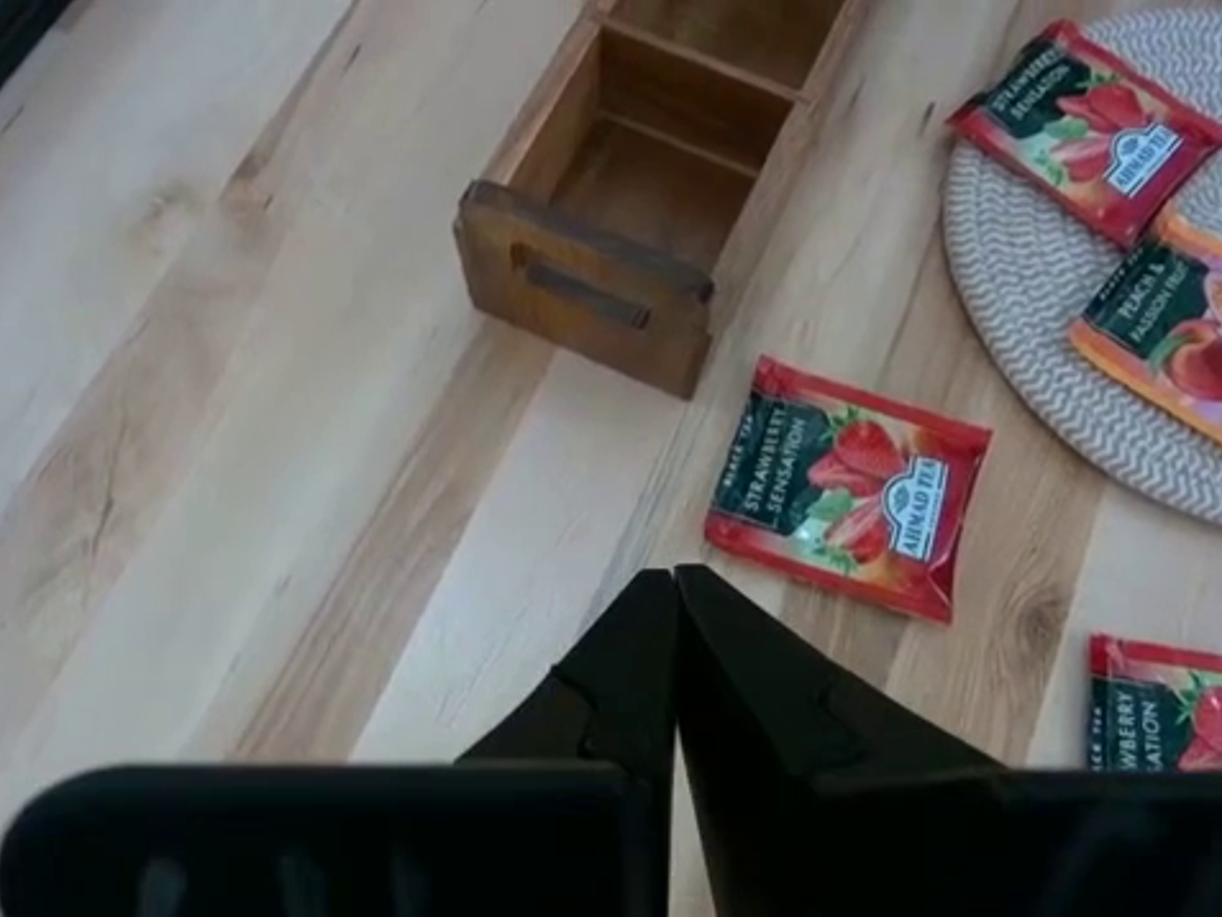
Set the gripper width for the strawberry sachet near (844, 485): how wide is it? (Unit: millimeters) Use a full sentence.
The width across the strawberry sachet near (844, 485) works out to 73 millimeters.
Can you tell how far the strawberry sachet near (844, 485) is from the camera? (Unit: millimeters) Use a full sentence.
From the viewpoint of this photo, the strawberry sachet near (844, 485) is 250 millimeters away.
